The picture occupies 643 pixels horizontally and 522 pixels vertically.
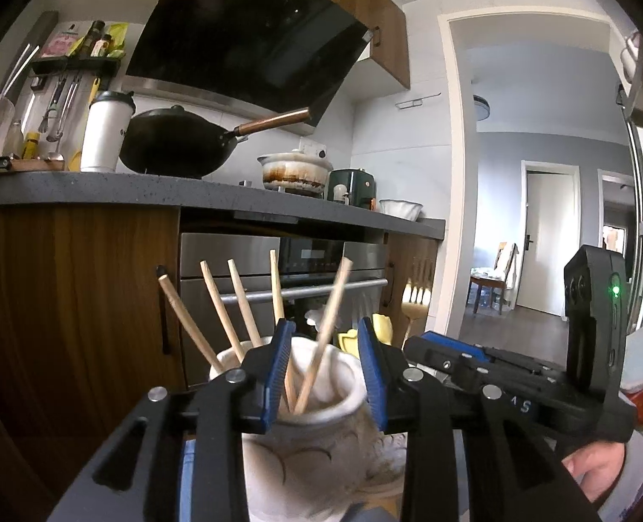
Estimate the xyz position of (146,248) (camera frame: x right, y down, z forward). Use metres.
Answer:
(-0.272, -0.020, 0.344)

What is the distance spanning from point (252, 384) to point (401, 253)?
2.758 ft

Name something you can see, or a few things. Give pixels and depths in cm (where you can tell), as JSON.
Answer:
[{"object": "pale wooden chopstick", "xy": [327, 329]}, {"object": "long grey kitchen table", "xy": [199, 193], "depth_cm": 36.7}, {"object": "wooden handle", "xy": [275, 121], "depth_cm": 50.8}, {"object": "cream ceramic jar", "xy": [309, 461], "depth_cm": 9.5}]

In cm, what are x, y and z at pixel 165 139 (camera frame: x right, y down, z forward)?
(-35.4, -27.6, 47.1)

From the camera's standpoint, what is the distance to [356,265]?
701 mm

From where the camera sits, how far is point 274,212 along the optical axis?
0.470m

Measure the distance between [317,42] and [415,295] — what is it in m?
1.121

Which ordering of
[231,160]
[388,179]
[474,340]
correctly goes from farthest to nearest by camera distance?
1. [474,340]
2. [388,179]
3. [231,160]

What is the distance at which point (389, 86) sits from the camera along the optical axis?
1.131 m

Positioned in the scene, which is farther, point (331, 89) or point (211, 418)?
point (331, 89)

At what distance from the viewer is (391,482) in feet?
0.474

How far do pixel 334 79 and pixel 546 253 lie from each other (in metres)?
3.509

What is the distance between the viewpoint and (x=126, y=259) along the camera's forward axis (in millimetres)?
321

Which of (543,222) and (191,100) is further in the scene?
(543,222)

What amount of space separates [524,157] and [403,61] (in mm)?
2837

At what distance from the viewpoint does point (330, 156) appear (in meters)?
1.329

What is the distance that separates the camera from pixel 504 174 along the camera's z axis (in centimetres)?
282.8

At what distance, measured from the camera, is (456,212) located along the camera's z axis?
1.019 meters
